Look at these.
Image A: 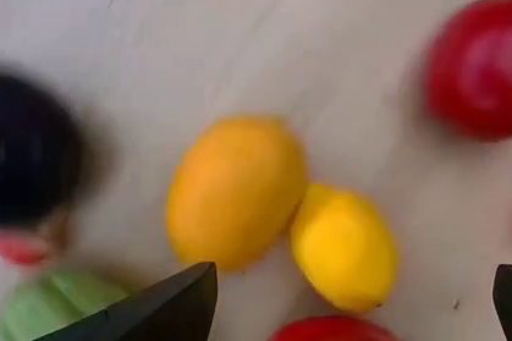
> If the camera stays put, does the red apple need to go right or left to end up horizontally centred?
left
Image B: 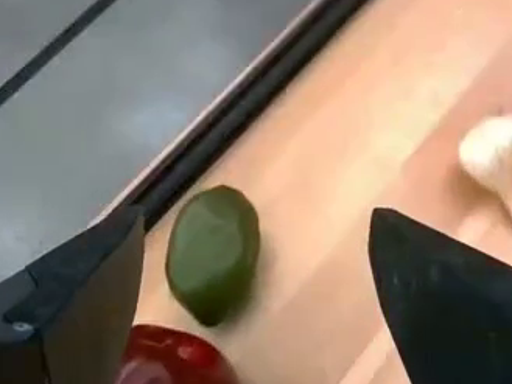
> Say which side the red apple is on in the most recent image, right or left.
left
